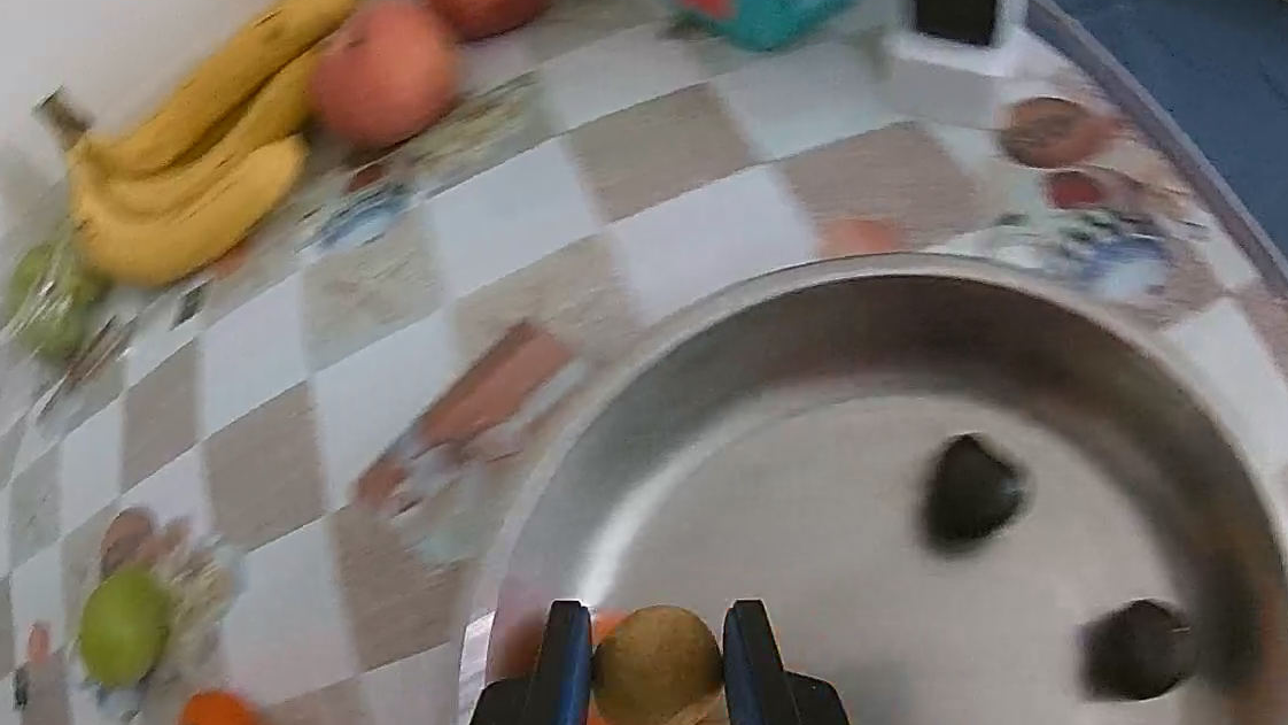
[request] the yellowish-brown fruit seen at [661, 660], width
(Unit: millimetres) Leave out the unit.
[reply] 26
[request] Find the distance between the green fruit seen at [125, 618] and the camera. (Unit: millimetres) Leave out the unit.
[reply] 223
